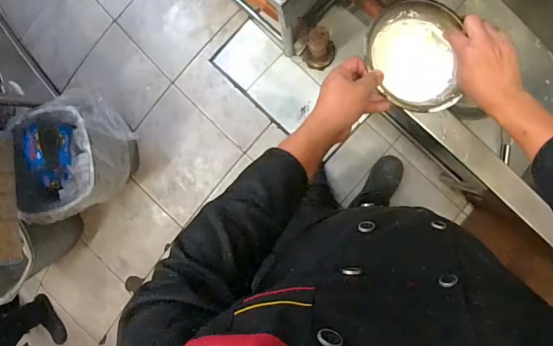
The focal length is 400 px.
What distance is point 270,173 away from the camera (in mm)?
455

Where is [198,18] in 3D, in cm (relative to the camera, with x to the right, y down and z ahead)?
(-33.6, -59.2, 148.1)

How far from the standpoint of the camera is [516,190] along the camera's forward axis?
62.9 cm

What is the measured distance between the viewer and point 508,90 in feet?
1.38

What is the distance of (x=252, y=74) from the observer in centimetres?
148.4

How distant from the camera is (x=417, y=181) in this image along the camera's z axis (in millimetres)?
1452

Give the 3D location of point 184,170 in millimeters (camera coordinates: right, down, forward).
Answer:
(-363, -6, 1532)

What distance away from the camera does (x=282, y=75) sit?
1485 mm

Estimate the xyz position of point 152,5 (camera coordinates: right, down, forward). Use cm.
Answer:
(-54.7, -66.0, 149.2)

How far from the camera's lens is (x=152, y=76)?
1517 millimetres

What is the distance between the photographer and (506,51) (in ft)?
1.41

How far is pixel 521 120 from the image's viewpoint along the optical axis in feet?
1.32
